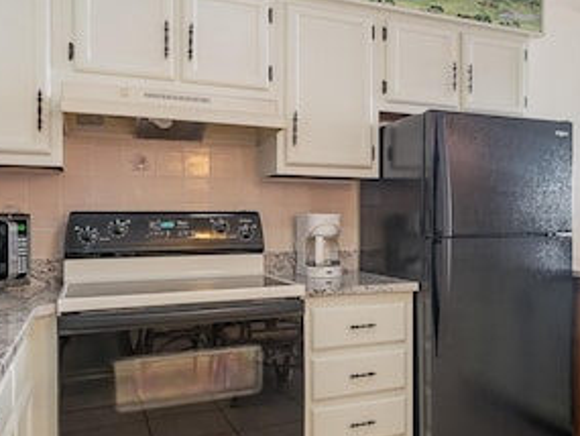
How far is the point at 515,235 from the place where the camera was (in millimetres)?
2430

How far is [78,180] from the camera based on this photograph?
107 inches

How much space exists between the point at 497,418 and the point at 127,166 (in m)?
1.89

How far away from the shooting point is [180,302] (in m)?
2.14

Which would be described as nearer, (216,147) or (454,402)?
(454,402)

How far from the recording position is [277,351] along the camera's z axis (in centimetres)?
223

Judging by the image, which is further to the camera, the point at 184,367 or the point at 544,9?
the point at 544,9

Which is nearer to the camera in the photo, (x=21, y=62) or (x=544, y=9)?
(x=21, y=62)

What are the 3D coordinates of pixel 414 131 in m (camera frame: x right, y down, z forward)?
(0.53, -0.36, 2.50)

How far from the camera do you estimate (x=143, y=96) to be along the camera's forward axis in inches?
91.9

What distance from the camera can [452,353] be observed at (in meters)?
2.37

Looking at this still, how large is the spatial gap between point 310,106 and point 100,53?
825 mm

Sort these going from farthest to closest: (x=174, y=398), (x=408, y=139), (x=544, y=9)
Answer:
(x=544, y=9)
(x=408, y=139)
(x=174, y=398)

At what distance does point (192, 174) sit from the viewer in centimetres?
283

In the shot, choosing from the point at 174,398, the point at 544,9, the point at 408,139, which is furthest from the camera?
the point at 544,9

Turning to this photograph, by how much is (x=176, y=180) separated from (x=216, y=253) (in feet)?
1.23

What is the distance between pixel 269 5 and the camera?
2646 millimetres

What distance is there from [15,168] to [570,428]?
8.38 feet

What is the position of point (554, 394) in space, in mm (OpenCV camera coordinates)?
(1162, 778, 2511)

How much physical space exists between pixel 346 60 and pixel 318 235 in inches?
31.3

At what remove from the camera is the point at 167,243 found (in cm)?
265

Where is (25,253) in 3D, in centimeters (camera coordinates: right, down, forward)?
(-93, 13, 245)

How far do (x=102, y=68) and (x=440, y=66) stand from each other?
4.81ft
